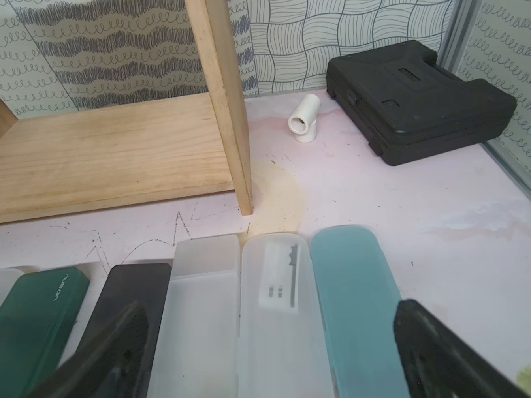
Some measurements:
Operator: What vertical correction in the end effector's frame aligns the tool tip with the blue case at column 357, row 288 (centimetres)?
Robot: Down: 13.1 cm
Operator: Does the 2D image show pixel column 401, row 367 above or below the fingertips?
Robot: Below
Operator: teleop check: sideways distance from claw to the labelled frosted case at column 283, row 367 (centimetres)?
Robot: Right: 1.2 cm
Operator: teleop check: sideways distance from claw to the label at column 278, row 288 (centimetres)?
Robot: Right: 0.9 cm
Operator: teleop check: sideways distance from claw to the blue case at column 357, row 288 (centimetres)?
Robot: Right: 8.6 cm
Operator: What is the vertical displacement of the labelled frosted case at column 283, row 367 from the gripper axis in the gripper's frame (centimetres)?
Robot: Down: 15.2 cm
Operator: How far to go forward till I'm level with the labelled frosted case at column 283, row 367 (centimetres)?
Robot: Around 6.5 cm
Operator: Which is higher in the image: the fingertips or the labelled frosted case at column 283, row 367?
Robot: The fingertips
